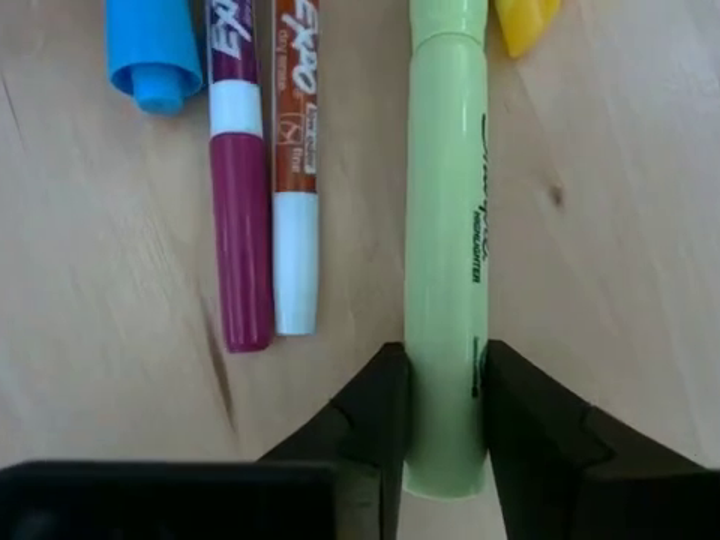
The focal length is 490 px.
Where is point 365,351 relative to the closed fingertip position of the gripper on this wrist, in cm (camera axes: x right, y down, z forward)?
(-1.5, -0.1, 0.6)

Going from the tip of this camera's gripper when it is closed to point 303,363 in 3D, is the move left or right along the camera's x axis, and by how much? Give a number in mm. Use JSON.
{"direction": "left", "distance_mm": 29}

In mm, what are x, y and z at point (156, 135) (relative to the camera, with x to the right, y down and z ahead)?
(-48, -32, 117)

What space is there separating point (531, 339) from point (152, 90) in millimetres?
102

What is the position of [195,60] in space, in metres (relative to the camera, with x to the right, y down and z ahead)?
(-0.036, -0.046, 0.108)

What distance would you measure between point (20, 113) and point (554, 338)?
0.137m

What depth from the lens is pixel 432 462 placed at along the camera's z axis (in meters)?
0.091

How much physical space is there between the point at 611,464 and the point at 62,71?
136 mm

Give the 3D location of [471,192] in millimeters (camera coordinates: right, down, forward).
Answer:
(23, -16, 97)

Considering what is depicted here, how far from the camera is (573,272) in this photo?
0.382ft

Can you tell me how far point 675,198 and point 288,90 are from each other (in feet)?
0.323

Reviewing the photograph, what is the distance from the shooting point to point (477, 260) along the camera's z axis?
0.097m

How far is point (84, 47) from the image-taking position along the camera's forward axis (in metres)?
0.118

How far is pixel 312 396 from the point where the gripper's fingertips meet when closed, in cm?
2.9

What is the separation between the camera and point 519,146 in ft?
0.387

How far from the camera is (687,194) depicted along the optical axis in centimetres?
11.8

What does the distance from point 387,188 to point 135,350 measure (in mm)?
70

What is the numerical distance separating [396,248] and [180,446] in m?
0.068

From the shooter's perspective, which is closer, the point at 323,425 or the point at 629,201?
the point at 323,425

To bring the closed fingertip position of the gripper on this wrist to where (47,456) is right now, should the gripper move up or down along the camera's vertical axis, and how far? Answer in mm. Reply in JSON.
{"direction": "down", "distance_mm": 22}

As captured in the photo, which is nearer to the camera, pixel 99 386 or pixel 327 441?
pixel 327 441

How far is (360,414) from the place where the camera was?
0.068m

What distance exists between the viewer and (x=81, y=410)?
0.370 ft

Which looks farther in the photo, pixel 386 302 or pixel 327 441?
pixel 386 302

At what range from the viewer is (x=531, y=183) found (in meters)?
0.117
